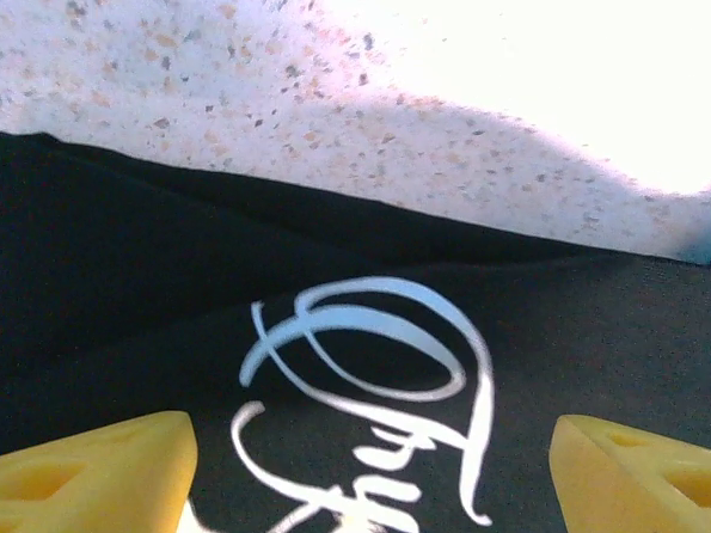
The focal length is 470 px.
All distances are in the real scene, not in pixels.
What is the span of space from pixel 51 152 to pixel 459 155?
0.118 meters

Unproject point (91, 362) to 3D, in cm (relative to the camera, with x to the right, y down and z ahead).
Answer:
(-6.5, 2.3, 11.4)

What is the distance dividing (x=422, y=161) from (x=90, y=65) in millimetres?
97

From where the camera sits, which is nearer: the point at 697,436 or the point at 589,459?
the point at 589,459

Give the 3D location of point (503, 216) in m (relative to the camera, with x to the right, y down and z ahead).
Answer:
(0.053, -0.018, 0.165)

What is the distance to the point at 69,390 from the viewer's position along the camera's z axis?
0.368 ft

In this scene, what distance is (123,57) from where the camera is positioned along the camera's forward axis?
4.69 inches

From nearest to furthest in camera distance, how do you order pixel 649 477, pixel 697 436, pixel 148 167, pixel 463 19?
pixel 649 477
pixel 148 167
pixel 463 19
pixel 697 436

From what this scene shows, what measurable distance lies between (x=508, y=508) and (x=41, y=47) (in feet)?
0.593

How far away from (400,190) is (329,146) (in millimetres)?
27

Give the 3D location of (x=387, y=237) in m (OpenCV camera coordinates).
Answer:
(0.010, -0.009, 0.148)

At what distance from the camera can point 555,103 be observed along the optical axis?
0.171 metres

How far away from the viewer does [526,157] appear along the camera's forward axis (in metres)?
0.167

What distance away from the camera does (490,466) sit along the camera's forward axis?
141 mm

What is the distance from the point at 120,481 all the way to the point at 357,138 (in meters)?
0.109

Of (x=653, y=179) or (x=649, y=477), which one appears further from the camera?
(x=653, y=179)

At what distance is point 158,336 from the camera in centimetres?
11.9

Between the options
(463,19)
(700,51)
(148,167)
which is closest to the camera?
(148,167)

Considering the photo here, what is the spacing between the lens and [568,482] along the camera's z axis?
0.086m

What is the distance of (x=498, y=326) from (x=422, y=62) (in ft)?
0.290

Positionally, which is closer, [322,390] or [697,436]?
[322,390]

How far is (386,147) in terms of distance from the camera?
5.80 inches

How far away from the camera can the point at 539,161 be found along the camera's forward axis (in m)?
0.170
